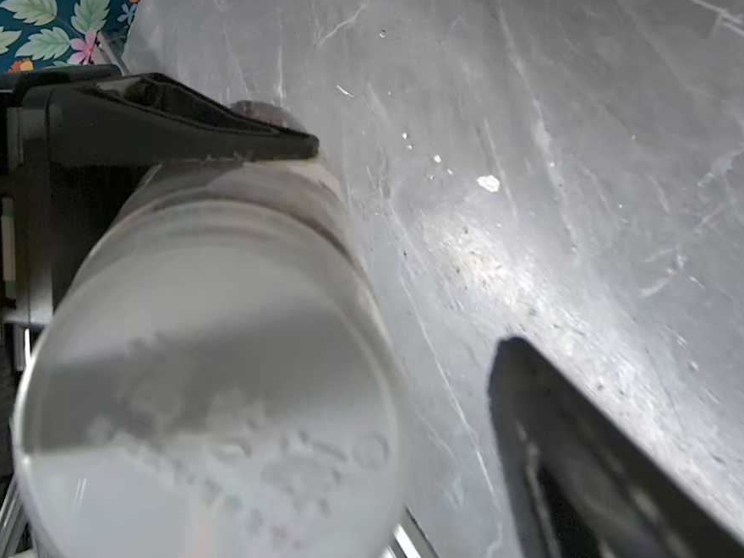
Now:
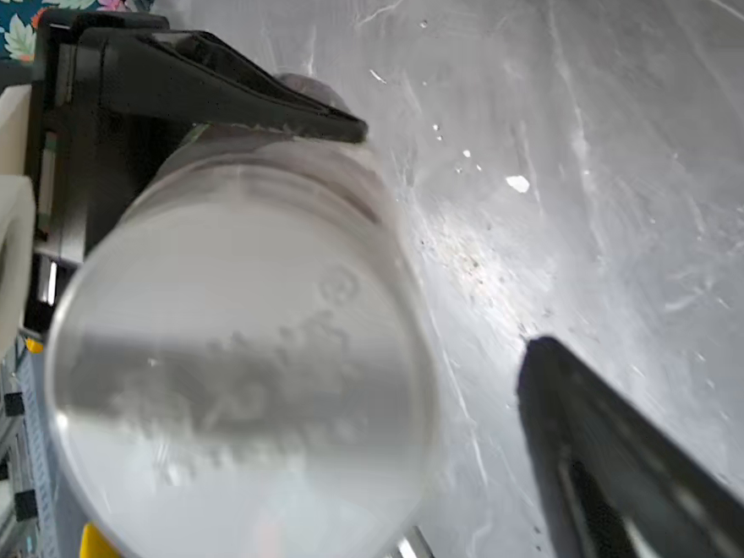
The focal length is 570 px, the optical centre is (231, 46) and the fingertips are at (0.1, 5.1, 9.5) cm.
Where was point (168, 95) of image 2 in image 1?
[116, 143]
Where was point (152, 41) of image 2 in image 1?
[97, 91]
